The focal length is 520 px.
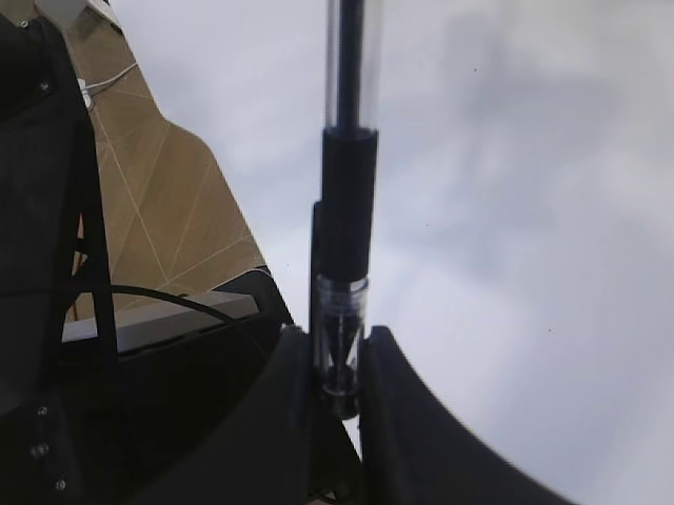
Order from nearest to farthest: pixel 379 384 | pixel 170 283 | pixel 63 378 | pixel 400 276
1. pixel 379 384
2. pixel 400 276
3. pixel 63 378
4. pixel 170 283

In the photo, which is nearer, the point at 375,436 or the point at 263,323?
the point at 375,436

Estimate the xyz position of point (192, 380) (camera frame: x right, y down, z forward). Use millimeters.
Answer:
(-189, 190, 666)

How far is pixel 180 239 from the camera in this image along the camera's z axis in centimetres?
133.5

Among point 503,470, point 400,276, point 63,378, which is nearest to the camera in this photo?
point 503,470

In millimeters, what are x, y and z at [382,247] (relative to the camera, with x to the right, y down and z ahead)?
(32, 11, 376)

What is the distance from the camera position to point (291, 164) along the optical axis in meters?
0.41

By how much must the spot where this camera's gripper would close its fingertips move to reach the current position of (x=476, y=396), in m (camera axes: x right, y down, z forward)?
(0.090, 0.081, 0.217)

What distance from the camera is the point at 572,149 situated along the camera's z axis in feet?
1.20

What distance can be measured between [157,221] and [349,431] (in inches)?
44.62

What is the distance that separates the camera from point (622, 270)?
0.34 metres

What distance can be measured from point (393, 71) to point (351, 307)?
13.37 inches

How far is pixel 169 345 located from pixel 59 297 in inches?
8.88

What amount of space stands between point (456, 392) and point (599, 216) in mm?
152

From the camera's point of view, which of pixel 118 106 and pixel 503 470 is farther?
pixel 118 106

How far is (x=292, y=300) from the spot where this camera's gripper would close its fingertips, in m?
0.26

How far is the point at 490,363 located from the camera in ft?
1.12

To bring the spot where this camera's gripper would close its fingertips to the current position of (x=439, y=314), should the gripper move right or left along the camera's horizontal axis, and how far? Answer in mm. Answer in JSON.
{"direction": "right", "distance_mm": 70}

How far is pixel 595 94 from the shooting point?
14.61 inches

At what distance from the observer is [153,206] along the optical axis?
54.15 inches

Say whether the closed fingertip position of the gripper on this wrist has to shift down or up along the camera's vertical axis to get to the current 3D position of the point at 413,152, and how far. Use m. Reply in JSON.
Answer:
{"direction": "up", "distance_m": 0.086}

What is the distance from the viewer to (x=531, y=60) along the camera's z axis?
0.39 metres

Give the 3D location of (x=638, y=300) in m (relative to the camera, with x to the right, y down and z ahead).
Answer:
(0.191, 0.043, 0.332)

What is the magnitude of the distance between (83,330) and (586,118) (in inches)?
21.35

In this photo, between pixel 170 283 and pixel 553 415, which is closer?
pixel 553 415

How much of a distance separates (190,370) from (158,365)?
0.174 feet

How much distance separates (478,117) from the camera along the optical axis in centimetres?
38.5
